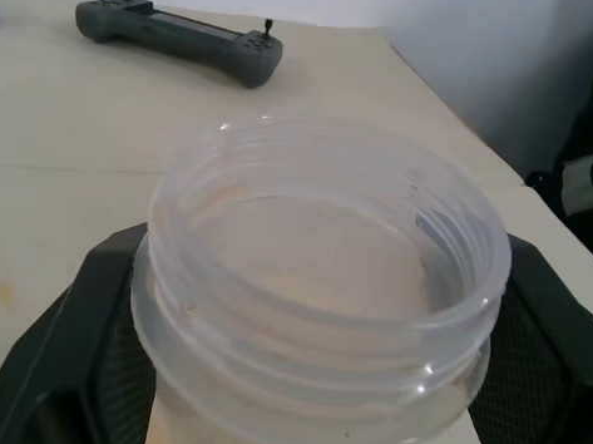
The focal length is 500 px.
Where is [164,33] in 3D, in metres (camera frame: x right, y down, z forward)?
(-0.135, -0.194, 0.494)

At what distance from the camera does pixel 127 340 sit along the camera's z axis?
6.4cm

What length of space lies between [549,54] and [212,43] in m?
0.649

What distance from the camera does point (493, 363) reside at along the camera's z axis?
2.94 inches

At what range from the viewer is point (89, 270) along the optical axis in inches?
2.72

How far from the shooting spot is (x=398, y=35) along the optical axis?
77.0 centimetres

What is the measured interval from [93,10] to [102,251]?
1.620 ft

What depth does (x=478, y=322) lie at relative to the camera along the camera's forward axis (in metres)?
0.068

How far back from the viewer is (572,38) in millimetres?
856

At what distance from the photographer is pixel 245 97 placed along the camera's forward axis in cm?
47.7

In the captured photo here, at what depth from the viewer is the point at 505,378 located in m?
0.072

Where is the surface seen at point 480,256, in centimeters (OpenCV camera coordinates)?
(2.8, 0.5, 7.7)

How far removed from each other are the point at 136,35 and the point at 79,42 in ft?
0.197

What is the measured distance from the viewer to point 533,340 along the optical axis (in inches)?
2.63

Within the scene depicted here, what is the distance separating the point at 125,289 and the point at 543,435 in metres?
0.058

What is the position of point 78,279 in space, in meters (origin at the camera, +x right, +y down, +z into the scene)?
(-0.030, 0.008, 0.067)
